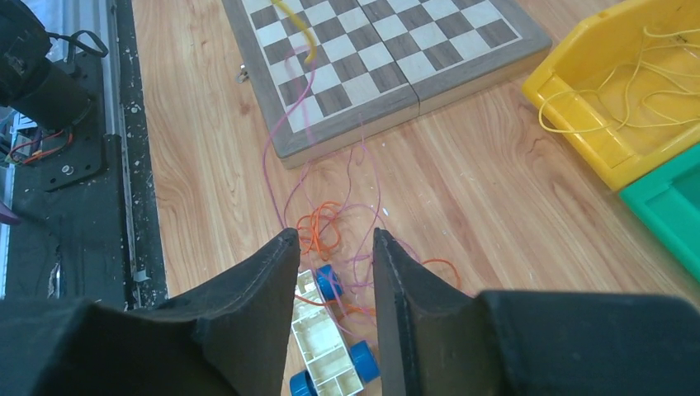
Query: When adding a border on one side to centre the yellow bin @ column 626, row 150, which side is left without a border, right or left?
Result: left
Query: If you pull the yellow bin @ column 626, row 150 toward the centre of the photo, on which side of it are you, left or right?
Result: left
